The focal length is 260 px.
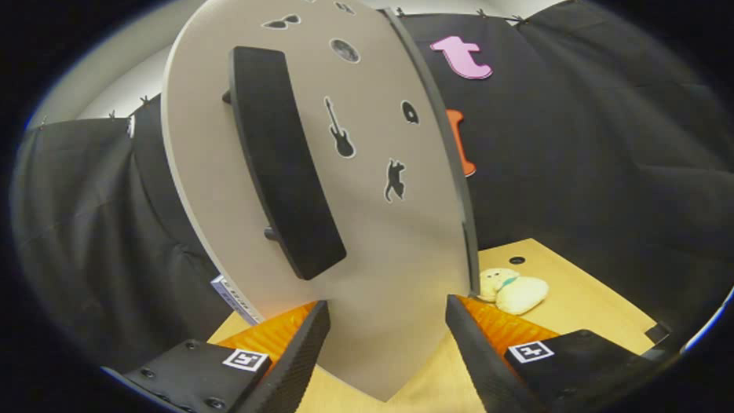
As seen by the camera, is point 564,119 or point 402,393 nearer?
point 402,393

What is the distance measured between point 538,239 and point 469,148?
53.9cm

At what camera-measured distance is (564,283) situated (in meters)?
0.553

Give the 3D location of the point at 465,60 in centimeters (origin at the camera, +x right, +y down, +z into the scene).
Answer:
(35.2, -62.8, 75.3)

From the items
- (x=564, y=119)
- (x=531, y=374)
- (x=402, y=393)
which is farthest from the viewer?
(x=564, y=119)

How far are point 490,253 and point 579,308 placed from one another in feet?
1.496

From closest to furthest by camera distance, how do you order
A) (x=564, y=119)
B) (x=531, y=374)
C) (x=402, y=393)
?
(x=531, y=374) → (x=402, y=393) → (x=564, y=119)

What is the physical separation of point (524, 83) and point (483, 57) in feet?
0.616

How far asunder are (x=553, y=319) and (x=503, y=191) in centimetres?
58.5

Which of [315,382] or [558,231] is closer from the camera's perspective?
[315,382]

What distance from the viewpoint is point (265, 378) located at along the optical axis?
66 mm

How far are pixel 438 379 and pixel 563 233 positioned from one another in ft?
2.968

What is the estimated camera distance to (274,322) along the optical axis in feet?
0.381

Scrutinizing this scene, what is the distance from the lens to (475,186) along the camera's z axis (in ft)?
2.919

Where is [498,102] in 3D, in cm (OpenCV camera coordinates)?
(47.2, -44.3, 77.8)

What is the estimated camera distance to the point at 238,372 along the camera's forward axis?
61mm

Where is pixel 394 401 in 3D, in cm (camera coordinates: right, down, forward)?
(4.4, 41.8, 34.5)

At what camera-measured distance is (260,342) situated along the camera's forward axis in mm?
92

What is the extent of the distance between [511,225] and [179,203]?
1350 millimetres

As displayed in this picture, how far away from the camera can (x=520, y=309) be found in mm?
485

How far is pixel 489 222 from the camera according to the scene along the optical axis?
3.039ft

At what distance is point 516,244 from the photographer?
884mm

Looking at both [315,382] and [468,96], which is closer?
[315,382]
